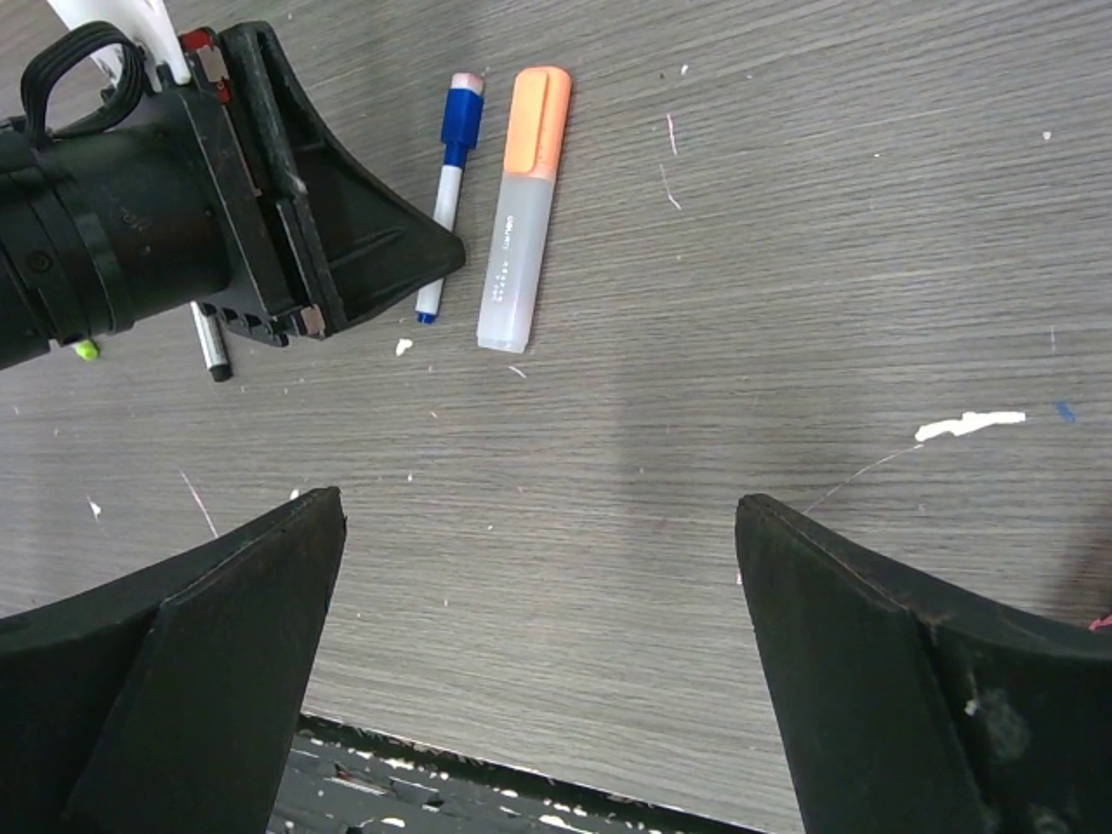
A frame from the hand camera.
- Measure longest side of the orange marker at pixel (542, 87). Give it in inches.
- Roughly 4.5 inches.
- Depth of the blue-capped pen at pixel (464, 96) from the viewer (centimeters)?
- The blue-capped pen at pixel (464, 96) sits about 29.6 centimeters away.
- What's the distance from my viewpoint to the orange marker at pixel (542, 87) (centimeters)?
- About 27.3 centimeters.
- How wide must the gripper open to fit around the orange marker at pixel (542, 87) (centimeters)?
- Somewhere near 2.2 centimeters.
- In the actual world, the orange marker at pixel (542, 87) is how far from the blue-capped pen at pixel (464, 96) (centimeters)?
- Approximately 4.3 centimeters.
